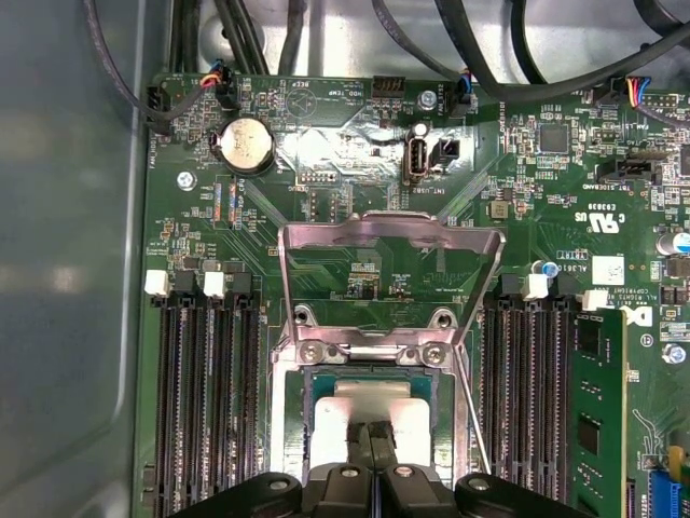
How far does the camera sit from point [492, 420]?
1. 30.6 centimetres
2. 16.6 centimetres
2
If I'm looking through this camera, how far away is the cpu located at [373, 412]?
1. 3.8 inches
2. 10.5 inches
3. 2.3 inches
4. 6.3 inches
4
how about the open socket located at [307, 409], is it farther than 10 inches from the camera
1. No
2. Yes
1
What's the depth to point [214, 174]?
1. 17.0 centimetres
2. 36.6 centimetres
1
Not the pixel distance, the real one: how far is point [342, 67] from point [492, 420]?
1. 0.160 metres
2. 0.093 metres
1
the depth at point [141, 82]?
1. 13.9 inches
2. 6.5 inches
2
